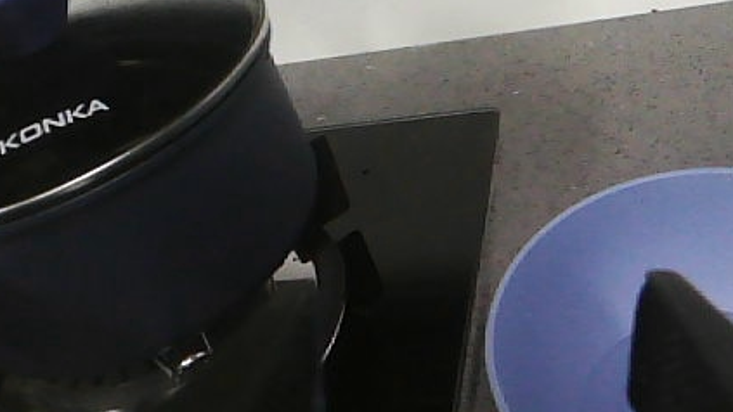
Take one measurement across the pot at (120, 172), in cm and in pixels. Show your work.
True size ≈ 13.0 cm
Edges: (57, 38), (157, 349)
Apparent size = √((157 - 57)² + (349 - 38)²) = 327 px
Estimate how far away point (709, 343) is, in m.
0.093
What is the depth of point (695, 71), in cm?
52.8
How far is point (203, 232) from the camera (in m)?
0.311
